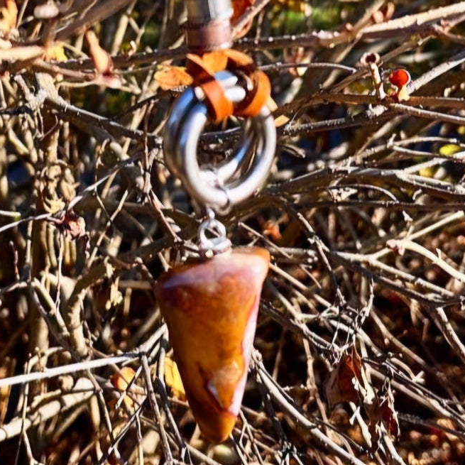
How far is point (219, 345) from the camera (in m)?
0.23
